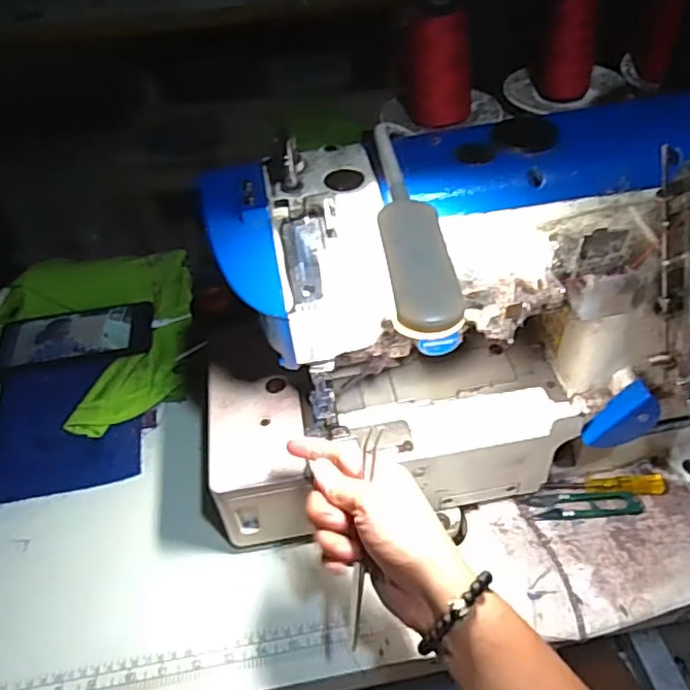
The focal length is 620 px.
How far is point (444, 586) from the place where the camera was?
13.48 inches

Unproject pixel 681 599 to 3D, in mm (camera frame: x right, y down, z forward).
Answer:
(265, 200, 490)

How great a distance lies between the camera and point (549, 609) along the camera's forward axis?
0.487 m

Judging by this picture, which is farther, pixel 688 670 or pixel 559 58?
pixel 688 670

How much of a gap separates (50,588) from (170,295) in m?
0.333

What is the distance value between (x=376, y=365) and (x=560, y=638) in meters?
0.251

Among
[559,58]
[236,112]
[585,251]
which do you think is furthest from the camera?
[236,112]

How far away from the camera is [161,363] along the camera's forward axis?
0.668 meters

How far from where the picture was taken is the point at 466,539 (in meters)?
0.538

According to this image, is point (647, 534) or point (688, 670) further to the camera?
point (688, 670)

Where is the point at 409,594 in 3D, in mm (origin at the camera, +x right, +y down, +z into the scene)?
(38, 144, 360)

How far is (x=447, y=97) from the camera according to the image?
2.024ft

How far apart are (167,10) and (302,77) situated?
440mm

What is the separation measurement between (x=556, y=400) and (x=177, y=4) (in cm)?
176.5

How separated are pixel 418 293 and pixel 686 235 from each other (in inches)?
7.28

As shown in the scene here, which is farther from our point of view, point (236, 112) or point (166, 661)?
point (236, 112)

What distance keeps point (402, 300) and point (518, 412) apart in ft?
0.832

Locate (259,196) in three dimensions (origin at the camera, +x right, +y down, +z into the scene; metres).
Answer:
(-0.049, -0.086, 0.356)

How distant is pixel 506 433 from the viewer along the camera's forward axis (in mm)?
491

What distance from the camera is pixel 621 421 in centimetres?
47.4

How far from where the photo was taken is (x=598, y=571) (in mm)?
509

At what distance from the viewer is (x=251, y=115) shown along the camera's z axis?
2.018 m

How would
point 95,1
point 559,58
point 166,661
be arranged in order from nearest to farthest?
point 166,661 < point 559,58 < point 95,1
